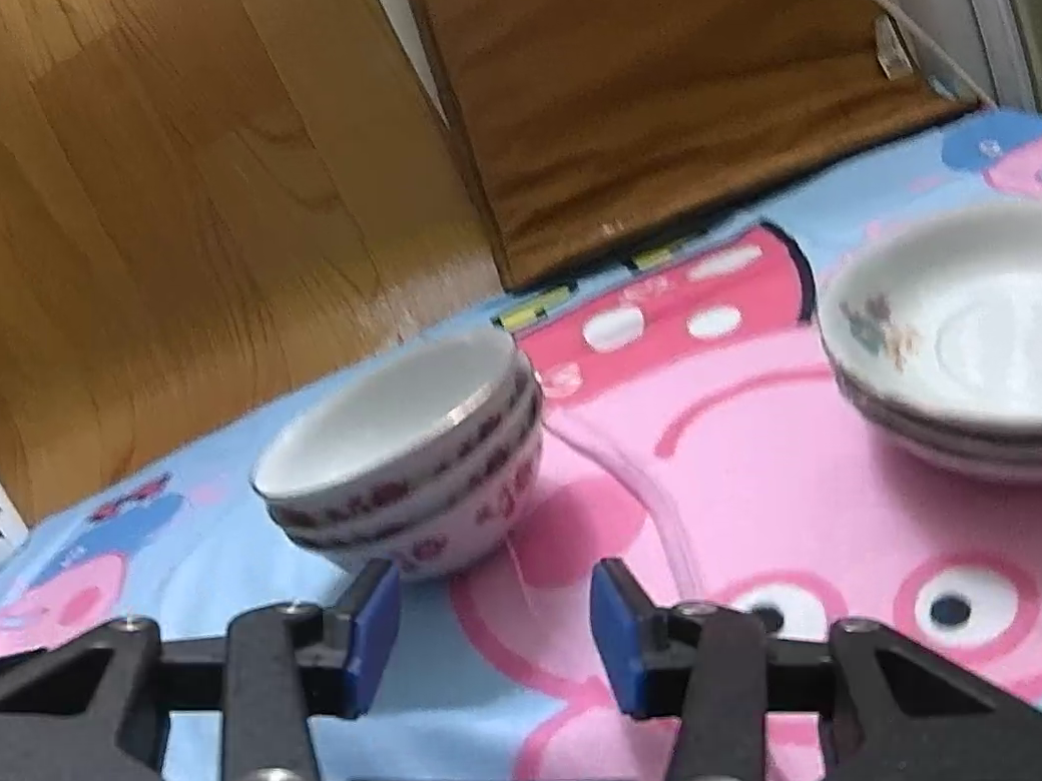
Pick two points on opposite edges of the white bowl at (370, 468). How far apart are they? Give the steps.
Actual span ≈ 8.4 cm
Edges: (274, 510), (514, 344)
Span in the image = sqrt((514 - 274)^2 + (510 - 344)^2) = 292 px
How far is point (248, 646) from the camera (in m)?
0.085
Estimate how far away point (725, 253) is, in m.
0.369
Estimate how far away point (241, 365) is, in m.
0.563
